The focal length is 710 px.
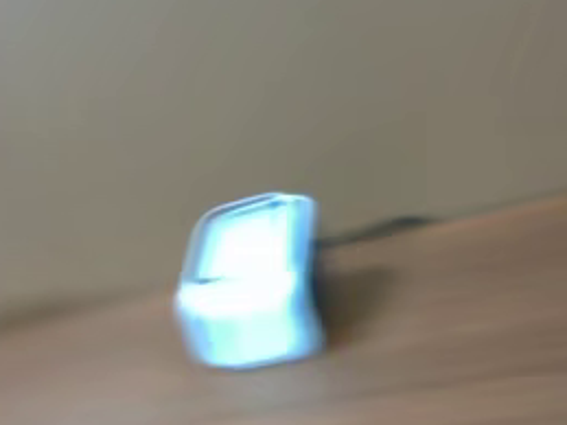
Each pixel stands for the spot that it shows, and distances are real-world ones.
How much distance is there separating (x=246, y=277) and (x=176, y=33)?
0.234m

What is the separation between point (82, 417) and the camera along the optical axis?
1.898 ft

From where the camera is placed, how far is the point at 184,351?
0.609m

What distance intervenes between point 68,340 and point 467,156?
43.9 centimetres

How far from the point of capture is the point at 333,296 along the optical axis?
59.3 centimetres

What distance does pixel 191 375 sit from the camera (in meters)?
0.565

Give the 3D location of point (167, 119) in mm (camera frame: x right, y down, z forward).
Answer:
(-109, -87, 665)

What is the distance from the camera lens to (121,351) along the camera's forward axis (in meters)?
0.661

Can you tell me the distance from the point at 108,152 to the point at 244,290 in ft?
0.828

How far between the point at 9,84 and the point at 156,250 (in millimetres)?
218

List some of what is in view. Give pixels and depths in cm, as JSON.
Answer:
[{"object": "scanner", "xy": [250, 281], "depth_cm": 52.8}]

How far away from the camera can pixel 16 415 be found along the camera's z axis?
63.1 cm

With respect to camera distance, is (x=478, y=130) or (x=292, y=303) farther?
(x=478, y=130)

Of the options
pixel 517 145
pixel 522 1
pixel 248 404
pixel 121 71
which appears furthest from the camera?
pixel 121 71

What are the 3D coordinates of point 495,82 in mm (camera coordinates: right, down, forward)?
(173, -106, 578)

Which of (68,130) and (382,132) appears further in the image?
(68,130)

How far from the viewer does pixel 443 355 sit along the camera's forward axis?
0.458m

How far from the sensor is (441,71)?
584mm
